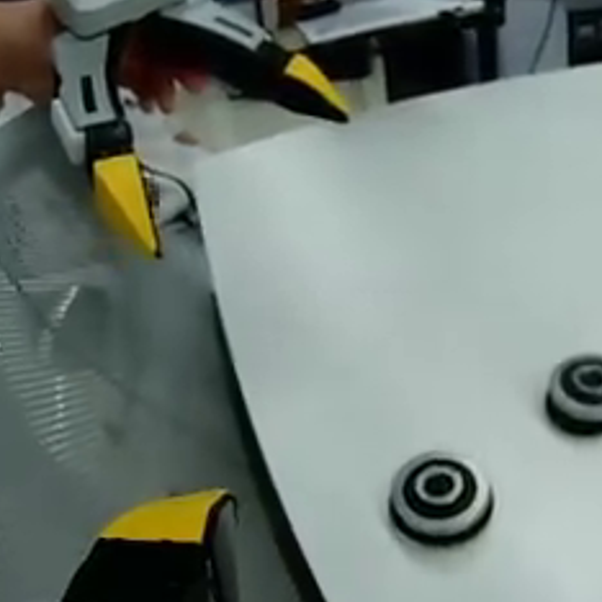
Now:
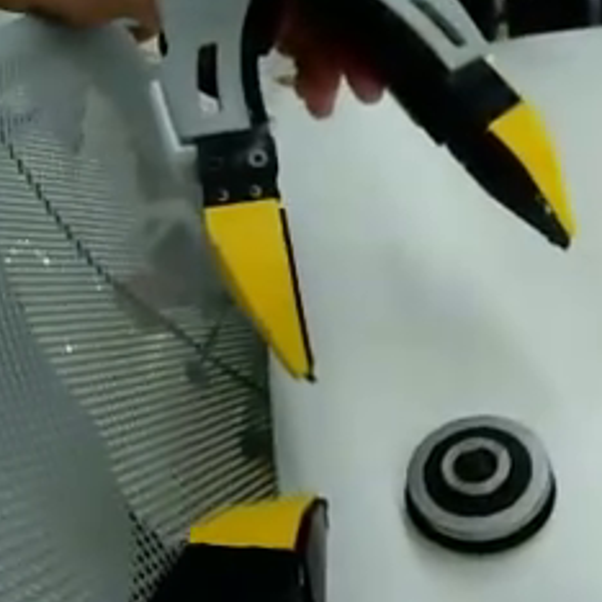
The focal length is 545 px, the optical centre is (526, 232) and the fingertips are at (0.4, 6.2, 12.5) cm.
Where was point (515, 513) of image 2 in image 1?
[469, 514]
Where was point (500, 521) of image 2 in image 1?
[459, 520]
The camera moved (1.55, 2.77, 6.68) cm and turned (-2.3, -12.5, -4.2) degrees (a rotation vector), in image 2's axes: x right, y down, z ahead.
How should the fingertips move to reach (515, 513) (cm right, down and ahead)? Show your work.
In image 1: (469, 514)
Lens distortion: too large to triangulate
Depth ≈ 13.2 cm
Right of the camera ≈ -0.3 cm
Down from the camera ≈ 7.5 cm
Offset = (right, down, depth) - fingertips = (-0.3, 7.5, 13.2) - (0.4, 6.2, 12.5) = (-0.7, 1.3, 0.7) cm
Between the fingers? maybe
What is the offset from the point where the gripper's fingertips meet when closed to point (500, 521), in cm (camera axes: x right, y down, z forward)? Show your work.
In image 1: (459, 520)
Lens distortion: too large to triangulate
Depth ≈ 13.0 cm
Right of the camera ≈ -0.7 cm
Down from the camera ≈ 7.7 cm
Offset = (right, down, depth) - fingertips = (-0.7, 7.7, 13.0) - (0.4, 6.2, 12.5) = (-1.1, 1.5, 0.5) cm
Between the fingers? maybe
